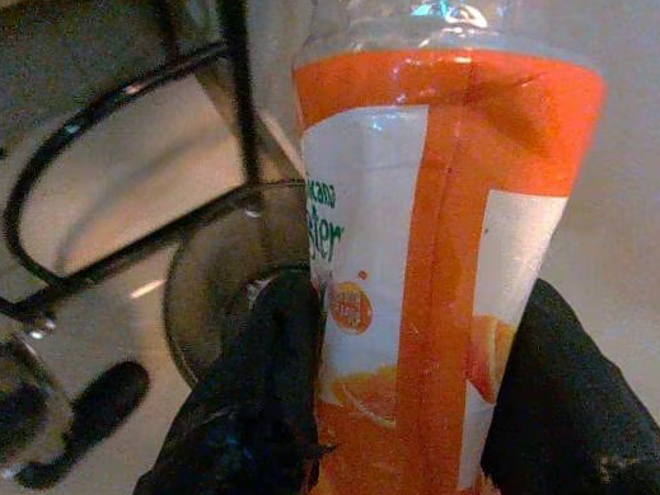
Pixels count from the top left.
[INFO] pixel (438, 351) camera range: 6.5 centimetres
[INFO] pixel (111, 208) camera range: 70.6 centimetres
[INFO] pixel (388, 364) camera range: 6.7 centimetres
[INFO] pixel (655, 195) camera range: 25.6 centimetres
[INFO] pixel (172, 331) camera range: 48.7 centimetres
